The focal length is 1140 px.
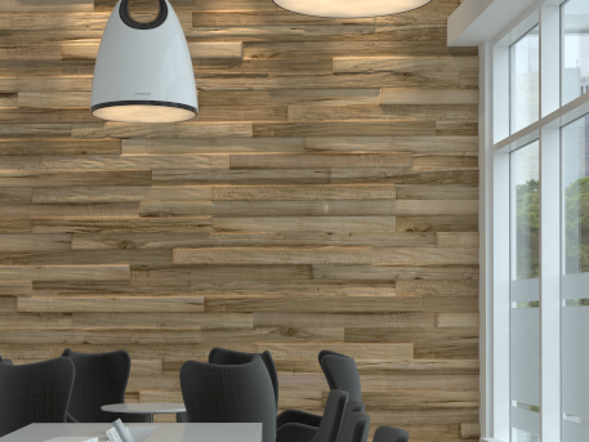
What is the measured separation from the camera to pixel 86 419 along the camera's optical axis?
10409 mm

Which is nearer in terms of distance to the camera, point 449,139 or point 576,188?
point 576,188

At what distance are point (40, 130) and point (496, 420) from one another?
571 centimetres

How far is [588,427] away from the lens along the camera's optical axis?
944 centimetres

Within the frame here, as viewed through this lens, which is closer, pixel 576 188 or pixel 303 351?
pixel 576 188

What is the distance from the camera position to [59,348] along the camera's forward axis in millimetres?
12136

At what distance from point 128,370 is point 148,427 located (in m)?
3.53

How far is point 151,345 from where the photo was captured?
12.1 m

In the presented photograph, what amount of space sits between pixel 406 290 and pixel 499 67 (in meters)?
2.48

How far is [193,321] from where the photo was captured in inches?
477

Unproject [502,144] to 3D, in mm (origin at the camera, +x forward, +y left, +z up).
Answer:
(11597, -2073, 751)

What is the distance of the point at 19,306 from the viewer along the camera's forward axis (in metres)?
12.1

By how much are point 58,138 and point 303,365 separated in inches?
141

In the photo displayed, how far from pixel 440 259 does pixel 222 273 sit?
2.32m

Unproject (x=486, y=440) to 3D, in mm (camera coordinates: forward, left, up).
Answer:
(11229, -1903, -2170)

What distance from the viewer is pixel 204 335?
12.1 meters

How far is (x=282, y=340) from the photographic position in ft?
39.7

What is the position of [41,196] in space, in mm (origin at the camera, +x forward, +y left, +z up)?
(12257, 2709, 259)

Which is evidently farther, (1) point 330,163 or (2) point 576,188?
(1) point 330,163

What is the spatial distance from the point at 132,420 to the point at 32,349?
2.16 meters

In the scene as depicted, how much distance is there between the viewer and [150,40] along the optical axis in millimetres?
9103
